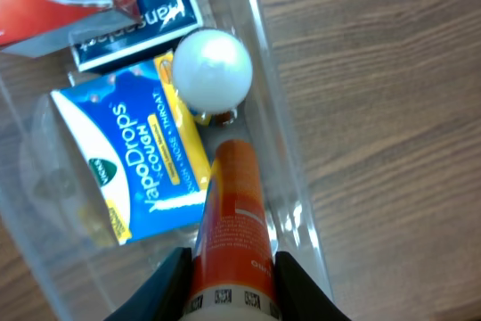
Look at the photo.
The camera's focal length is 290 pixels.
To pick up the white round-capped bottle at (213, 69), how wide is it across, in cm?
~2.9 cm
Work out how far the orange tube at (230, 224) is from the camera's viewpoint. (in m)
~0.097 m
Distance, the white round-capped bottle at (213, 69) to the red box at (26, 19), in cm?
~10.3 cm
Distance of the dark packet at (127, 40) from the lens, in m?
~0.164 m
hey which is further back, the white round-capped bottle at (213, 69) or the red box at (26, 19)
the red box
